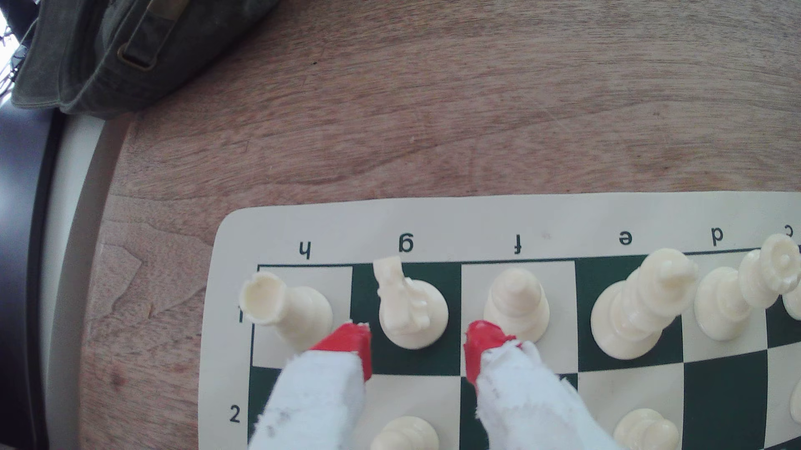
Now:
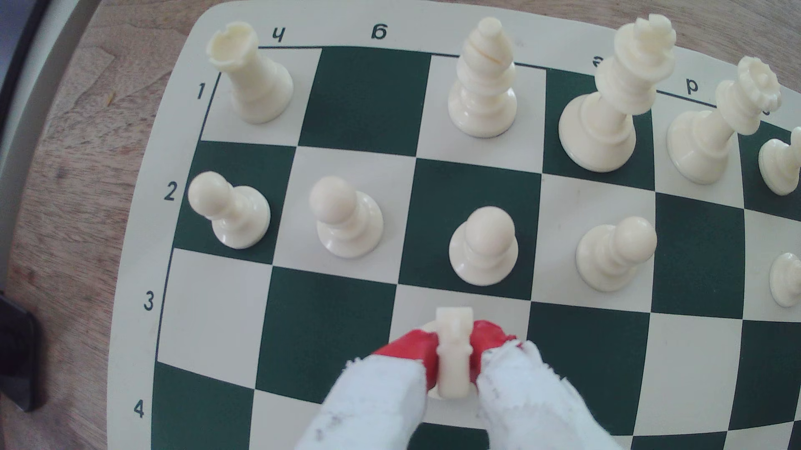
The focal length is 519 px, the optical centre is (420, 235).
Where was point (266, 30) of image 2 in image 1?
[292, 245]
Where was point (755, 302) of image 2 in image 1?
[775, 430]
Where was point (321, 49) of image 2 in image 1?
[351, 267]
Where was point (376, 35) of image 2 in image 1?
[403, 248]
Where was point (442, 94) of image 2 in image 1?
[477, 307]
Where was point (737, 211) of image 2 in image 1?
[761, 353]
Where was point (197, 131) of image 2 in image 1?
[247, 358]
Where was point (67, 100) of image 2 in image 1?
[103, 303]
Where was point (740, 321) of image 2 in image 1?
[762, 449]
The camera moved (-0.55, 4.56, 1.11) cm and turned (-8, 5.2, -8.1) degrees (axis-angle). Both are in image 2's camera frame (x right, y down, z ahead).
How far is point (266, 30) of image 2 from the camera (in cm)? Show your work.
In image 1: (292, 245)
Lens distortion: too large to triangulate
Depth by eye ≈ 16.7 cm
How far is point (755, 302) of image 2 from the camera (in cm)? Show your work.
In image 1: (775, 430)
Lens distortion: too large to triangulate
Depth by eye ≈ 13.4 cm
